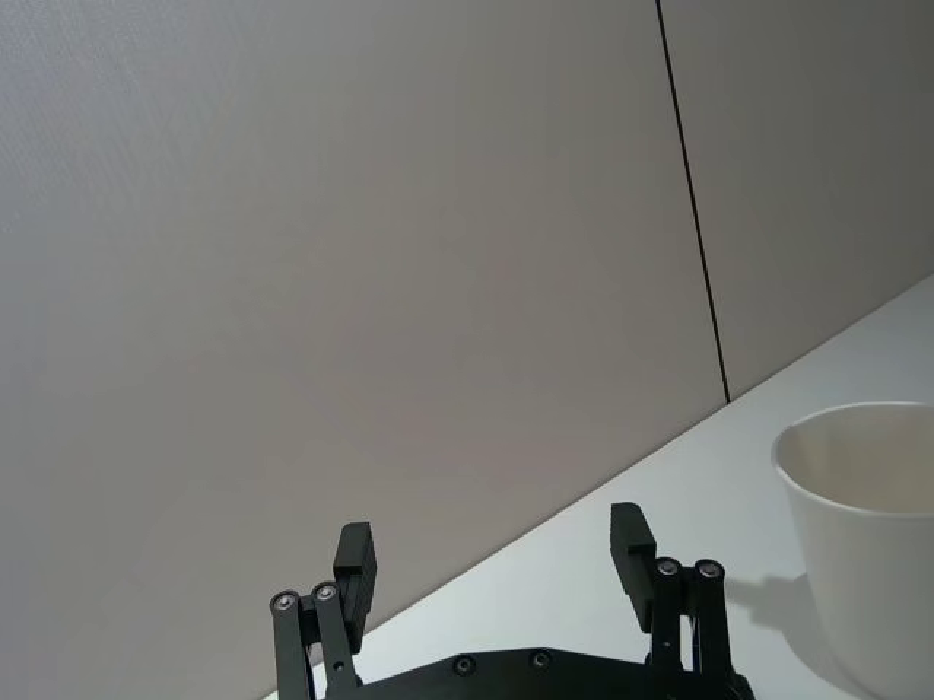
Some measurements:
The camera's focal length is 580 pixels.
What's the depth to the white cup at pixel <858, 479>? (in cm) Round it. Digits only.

28

